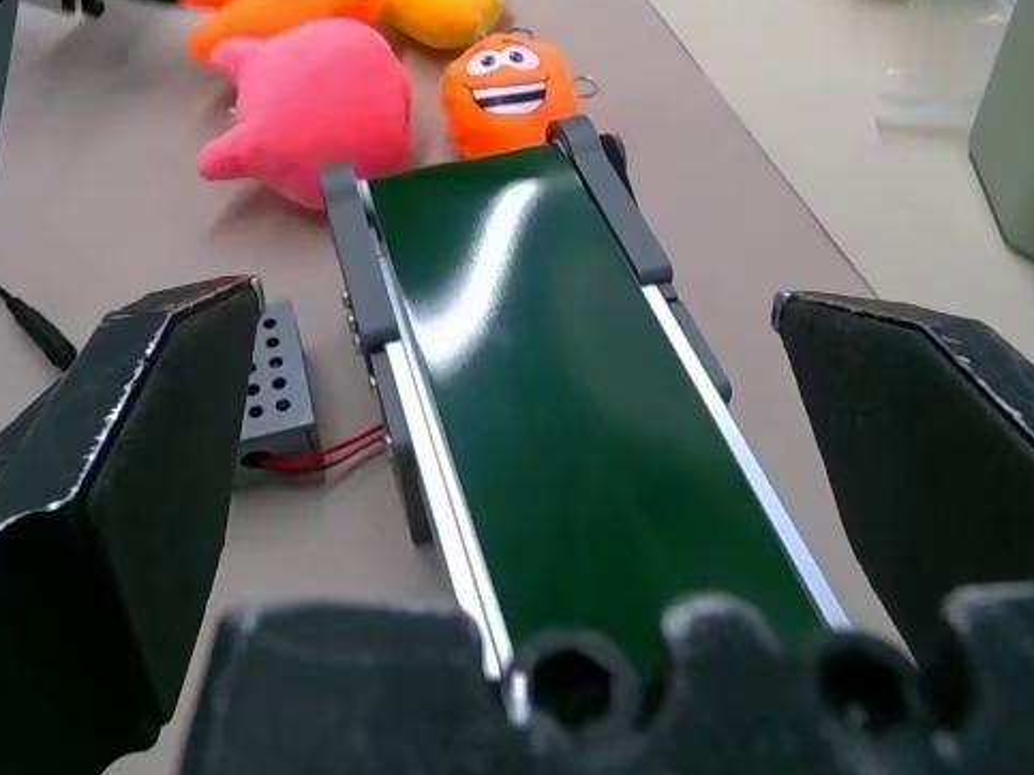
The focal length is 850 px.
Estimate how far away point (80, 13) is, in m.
0.532
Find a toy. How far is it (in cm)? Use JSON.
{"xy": [326, 84], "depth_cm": 40.1}
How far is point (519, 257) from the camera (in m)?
0.310
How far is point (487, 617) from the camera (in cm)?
22.0
